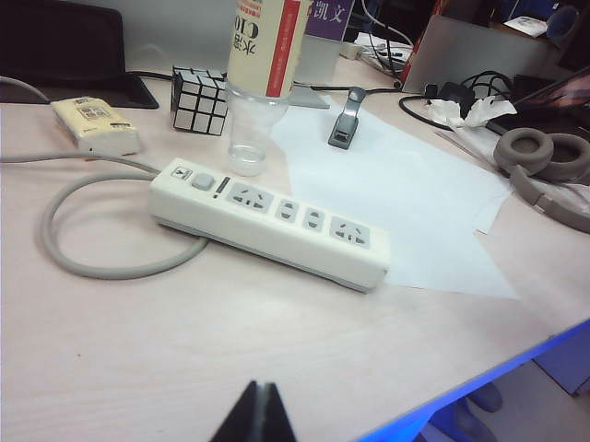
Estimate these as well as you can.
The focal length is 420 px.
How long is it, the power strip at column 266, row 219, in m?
0.19

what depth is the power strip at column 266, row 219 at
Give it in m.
0.32

